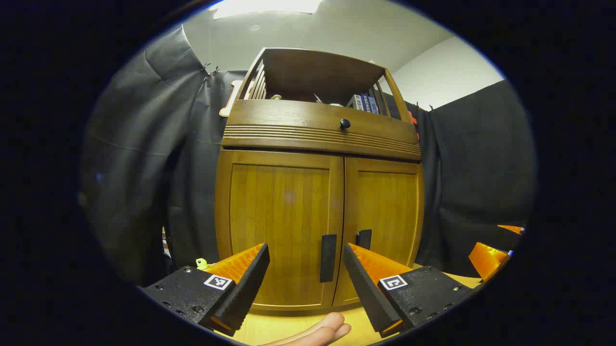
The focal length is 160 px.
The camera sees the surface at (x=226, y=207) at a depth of 247 mm.
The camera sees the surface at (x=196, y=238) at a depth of 491 mm.
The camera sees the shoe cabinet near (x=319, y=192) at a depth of 288 mm.
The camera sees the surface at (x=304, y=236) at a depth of 271 mm.
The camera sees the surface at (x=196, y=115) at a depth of 542 mm.
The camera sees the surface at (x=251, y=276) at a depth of 81 mm.
